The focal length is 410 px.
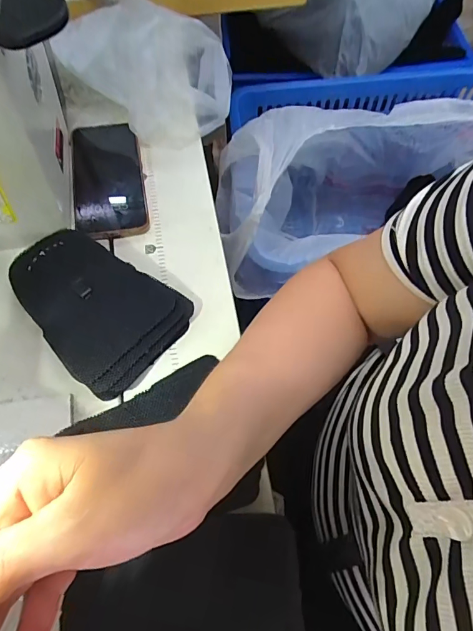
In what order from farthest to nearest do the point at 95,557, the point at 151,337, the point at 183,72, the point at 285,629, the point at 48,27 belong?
the point at 183,72 → the point at 151,337 → the point at 285,629 → the point at 48,27 → the point at 95,557

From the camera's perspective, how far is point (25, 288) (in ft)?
1.21

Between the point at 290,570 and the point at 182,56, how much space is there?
0.57 metres

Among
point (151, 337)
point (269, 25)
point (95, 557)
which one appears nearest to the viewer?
point (95, 557)

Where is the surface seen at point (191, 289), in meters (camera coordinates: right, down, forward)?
(-0.045, -0.026, 0.412)

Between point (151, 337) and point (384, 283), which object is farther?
point (151, 337)

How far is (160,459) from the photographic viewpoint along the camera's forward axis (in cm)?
17.5

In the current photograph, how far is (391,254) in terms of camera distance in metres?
0.27

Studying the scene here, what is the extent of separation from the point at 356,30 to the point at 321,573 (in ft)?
3.21

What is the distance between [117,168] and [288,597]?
517 millimetres

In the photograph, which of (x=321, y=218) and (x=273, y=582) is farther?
(x=321, y=218)

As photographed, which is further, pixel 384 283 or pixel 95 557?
pixel 384 283

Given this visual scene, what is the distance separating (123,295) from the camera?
1.230ft

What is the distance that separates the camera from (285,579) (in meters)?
0.30

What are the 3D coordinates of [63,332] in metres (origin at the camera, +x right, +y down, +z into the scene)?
(-0.148, 0.014, 0.352)

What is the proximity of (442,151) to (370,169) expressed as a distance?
0.469 ft

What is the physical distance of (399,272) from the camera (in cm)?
26.2

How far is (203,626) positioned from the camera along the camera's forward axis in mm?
279

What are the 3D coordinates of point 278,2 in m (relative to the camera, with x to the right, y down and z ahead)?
(0.060, -0.449, 0.584)

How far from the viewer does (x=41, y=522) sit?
0.512ft

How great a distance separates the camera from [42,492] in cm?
16.4

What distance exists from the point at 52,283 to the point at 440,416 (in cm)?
32.3
